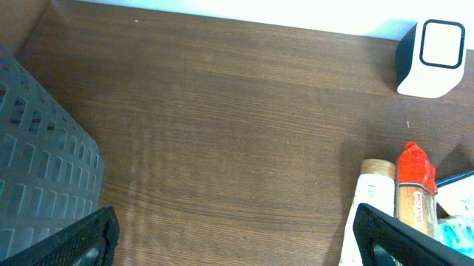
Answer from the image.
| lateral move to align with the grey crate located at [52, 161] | Left: 21 cm |
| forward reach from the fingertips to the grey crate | 15 cm |
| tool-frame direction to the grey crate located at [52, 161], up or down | Down |
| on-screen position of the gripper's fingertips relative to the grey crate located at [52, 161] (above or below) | Below |
